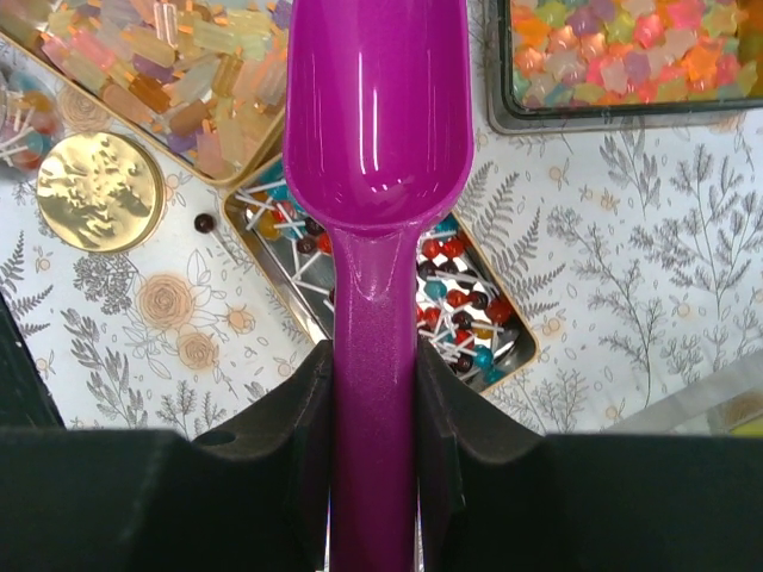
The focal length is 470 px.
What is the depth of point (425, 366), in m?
0.12
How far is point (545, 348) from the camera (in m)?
0.34
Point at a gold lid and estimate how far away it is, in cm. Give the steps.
Location: (99, 184)
Opposite edges: (37, 192), (162, 192)
Size in the image = 162 − 37 = 125 px
True size ≈ 8.5 cm
Depth = focal length × true size ÷ size in the image = 470 × 8.5 ÷ 125 = 32.0 cm
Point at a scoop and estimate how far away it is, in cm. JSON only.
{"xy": [377, 137], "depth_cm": 16.1}
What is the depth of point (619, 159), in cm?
32.4
